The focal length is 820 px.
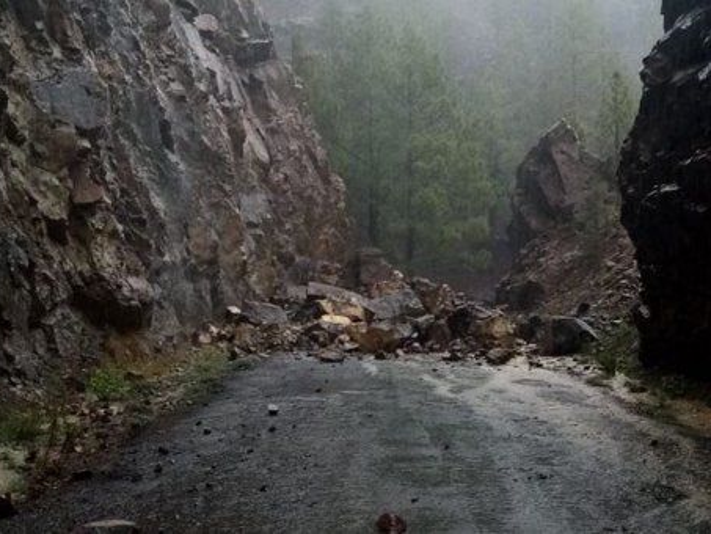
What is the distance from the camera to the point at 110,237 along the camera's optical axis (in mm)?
21354

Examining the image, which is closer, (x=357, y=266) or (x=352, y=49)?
(x=357, y=266)

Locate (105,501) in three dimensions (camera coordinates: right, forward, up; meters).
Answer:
(-3.05, 10.17, -2.88)

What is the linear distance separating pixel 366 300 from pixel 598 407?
1951 cm

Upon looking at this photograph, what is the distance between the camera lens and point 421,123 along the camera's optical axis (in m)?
48.1

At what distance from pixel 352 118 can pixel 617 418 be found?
37081 millimetres

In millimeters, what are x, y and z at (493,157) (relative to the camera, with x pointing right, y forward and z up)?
(9548, 56125, 7538)

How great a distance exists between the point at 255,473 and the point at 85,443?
10.6ft

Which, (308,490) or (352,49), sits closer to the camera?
(308,490)

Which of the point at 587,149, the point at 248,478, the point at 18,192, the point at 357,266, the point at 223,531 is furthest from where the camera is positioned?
the point at 587,149

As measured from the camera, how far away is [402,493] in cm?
1040

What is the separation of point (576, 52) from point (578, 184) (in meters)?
20.9

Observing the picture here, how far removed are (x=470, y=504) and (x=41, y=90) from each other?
15.0m

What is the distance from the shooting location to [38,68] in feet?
65.9

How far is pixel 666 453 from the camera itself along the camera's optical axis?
12.4 metres

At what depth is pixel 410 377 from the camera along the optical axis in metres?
20.0

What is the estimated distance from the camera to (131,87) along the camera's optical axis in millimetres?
25780

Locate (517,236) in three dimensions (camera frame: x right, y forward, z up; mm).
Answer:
(9430, 47309, 1786)

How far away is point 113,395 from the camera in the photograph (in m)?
16.7

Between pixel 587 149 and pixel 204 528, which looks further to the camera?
pixel 587 149

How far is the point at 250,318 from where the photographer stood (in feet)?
96.6

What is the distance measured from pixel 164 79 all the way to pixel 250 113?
12723mm

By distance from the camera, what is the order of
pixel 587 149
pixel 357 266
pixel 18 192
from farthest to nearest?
pixel 587 149
pixel 357 266
pixel 18 192
